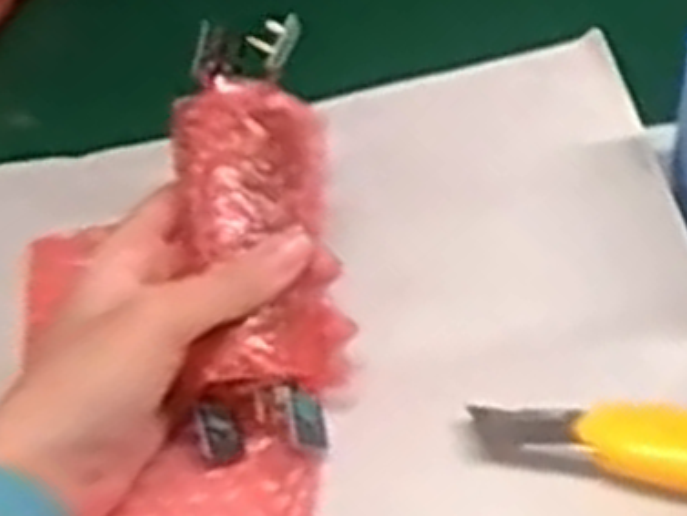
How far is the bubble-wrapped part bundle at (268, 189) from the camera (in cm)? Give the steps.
Opposite edges: (221, 27), (219, 466)
Real span ≈ 14.4 cm
Span in pixels = √((221 - 219)² + (466 - 27)²) = 439 px
Focal length ≈ 1450 px
Depth = focal length × real span / span in pixels = 1450 × 14.4 / 439 = 47.6 cm
